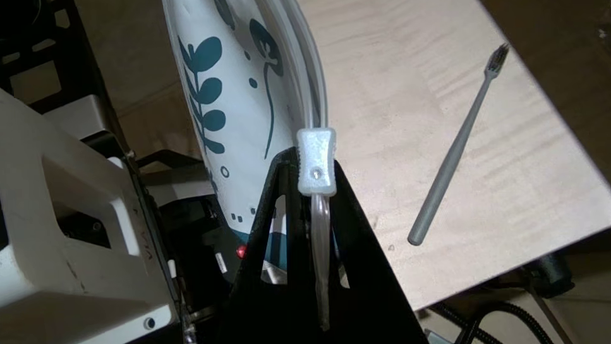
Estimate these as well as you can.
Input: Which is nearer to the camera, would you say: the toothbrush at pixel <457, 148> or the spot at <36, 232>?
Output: the spot at <36, 232>
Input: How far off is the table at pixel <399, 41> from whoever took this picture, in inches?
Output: 14.2 inches
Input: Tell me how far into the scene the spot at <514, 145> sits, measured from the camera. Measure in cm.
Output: 33.1 centimetres
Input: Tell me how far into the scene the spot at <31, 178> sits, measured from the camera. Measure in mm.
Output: 237 millimetres
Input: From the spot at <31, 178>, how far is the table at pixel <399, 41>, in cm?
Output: 30.0 centimetres
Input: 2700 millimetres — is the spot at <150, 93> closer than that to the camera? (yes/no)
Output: yes
